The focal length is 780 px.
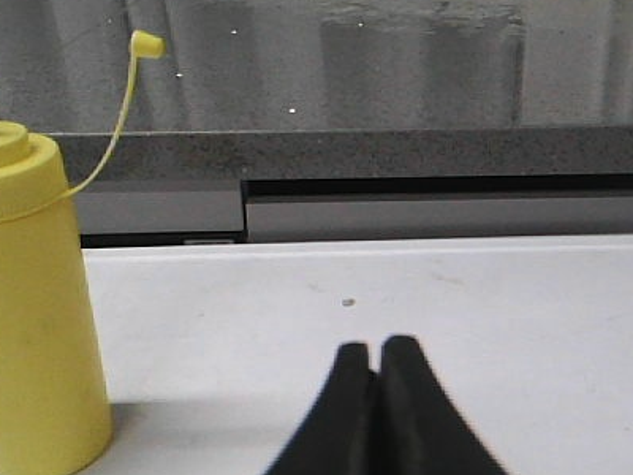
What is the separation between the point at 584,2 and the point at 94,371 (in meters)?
0.855

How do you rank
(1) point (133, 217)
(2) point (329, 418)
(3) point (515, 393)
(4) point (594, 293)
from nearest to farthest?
1. (2) point (329, 418)
2. (3) point (515, 393)
3. (4) point (594, 293)
4. (1) point (133, 217)

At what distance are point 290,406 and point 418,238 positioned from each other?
230 millimetres

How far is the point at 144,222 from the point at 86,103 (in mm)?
115

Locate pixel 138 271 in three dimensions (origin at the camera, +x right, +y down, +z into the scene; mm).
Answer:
(-131, 25, 593)

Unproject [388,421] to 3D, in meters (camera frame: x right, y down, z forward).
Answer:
(0.008, 0.021, 0.091)

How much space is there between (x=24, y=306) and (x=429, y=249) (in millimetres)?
326

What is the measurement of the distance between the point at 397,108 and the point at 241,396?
0.273 m

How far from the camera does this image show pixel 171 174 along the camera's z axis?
1.953 ft

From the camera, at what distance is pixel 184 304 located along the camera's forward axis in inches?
21.62

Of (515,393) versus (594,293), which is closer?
(515,393)

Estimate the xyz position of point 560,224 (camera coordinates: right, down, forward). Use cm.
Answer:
(19.7, -1.1, 61.7)

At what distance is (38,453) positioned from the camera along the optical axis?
1.284 ft

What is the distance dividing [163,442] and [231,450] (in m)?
0.037

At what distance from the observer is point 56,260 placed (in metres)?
0.358

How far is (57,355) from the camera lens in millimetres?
375

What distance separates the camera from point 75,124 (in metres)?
0.606

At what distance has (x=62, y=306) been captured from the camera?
0.369 metres

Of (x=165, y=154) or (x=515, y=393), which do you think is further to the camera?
(x=165, y=154)

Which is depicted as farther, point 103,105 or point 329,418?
point 103,105

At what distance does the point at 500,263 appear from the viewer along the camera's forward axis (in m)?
0.577

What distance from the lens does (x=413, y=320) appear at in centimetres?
51.6

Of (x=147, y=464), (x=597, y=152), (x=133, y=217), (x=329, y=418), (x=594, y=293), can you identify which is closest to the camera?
(x=329, y=418)
